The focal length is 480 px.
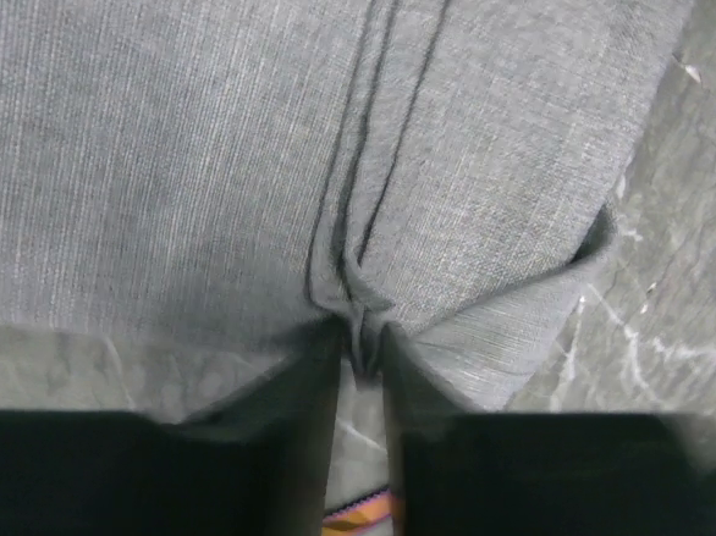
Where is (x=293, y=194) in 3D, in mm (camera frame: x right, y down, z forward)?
(-16, -19, 125)

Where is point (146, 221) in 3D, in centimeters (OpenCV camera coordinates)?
(-5.1, -1.1, 11.7)

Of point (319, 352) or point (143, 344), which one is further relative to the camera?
point (143, 344)

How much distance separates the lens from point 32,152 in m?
0.10

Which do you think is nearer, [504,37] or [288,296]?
[504,37]

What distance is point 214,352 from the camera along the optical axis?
5.81 inches

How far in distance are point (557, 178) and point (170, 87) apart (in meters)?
0.10

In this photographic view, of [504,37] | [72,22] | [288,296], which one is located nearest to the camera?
[72,22]

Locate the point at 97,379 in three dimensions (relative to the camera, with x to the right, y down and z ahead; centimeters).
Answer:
(-7.5, 3.2, 14.0)

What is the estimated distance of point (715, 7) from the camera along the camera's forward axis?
0.468 ft

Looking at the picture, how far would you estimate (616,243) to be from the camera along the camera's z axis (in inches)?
6.94

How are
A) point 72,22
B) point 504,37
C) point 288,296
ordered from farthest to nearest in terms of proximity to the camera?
point 288,296 → point 504,37 → point 72,22

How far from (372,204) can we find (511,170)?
41 mm

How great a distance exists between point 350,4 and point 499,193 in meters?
0.06

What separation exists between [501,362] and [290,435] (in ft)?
0.37

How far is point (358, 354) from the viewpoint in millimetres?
154

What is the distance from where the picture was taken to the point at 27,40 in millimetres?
96

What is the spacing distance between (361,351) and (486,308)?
42 mm

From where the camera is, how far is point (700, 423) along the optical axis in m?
0.26

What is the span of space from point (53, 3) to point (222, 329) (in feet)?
0.28

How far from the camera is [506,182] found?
135 millimetres

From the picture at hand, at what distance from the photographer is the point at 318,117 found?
11.8 centimetres
